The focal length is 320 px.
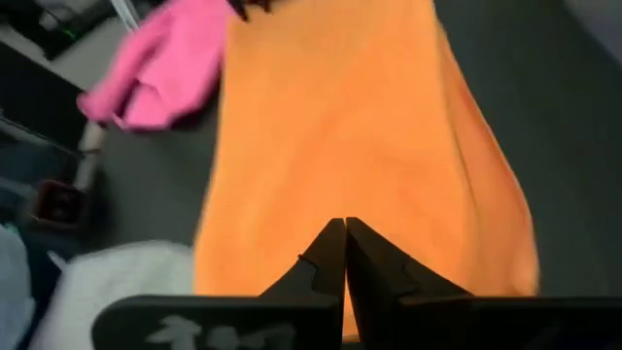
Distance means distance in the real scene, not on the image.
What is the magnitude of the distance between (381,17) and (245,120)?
0.138 m

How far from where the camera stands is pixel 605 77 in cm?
16.1

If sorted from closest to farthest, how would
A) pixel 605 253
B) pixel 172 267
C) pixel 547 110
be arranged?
pixel 605 253
pixel 547 110
pixel 172 267

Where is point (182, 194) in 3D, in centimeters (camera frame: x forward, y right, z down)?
(27.8, -11.5, 1.6)

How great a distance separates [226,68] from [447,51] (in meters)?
0.202

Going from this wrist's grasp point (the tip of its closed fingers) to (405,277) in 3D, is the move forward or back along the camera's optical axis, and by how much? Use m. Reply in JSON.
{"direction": "back", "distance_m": 0.045}

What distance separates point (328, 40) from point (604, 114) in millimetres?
192

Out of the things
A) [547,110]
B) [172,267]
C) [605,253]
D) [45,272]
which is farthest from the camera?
[45,272]

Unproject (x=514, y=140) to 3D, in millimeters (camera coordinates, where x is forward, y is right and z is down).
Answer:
(170, 110, -20)

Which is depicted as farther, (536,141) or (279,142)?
(279,142)

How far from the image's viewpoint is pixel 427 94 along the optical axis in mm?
201

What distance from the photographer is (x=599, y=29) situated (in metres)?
0.171

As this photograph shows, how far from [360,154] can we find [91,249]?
0.280 meters

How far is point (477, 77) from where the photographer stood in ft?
0.636

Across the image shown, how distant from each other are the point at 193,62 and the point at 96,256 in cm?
20.7

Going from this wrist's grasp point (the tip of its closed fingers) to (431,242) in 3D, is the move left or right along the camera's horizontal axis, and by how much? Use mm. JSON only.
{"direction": "right", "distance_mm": 50}

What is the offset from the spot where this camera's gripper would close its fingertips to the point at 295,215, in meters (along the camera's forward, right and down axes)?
(0.101, -0.021, 0.007)

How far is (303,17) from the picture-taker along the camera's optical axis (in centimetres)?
28.6

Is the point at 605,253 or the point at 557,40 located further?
the point at 557,40

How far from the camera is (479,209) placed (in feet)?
0.526

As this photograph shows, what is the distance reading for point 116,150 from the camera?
0.363m

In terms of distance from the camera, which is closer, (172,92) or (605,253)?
(605,253)

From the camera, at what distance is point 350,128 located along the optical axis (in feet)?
0.720

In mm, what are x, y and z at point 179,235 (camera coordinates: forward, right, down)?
(259, -110, 48)

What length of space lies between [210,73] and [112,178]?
16.0 centimetres

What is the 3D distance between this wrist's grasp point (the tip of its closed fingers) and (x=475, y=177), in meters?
0.099

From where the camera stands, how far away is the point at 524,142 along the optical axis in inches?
6.58
